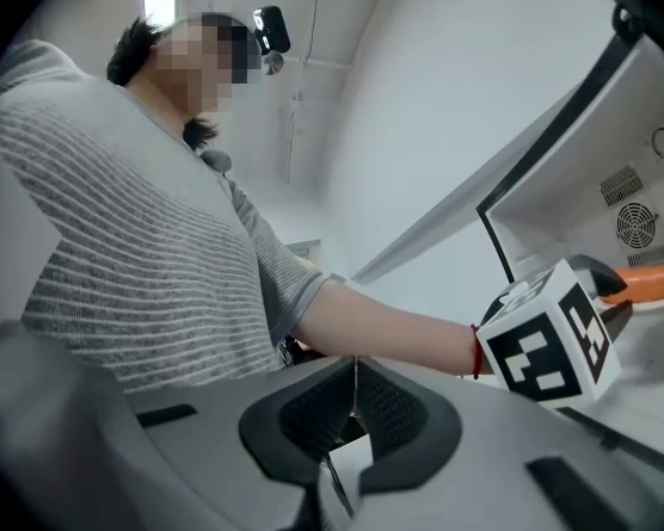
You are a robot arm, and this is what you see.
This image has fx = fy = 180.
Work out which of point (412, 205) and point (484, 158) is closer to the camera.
Point (484, 158)
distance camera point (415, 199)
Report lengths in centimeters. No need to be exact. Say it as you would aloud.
Ninety-seven centimetres
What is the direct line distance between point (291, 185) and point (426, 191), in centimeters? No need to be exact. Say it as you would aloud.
Two hundred nineteen centimetres
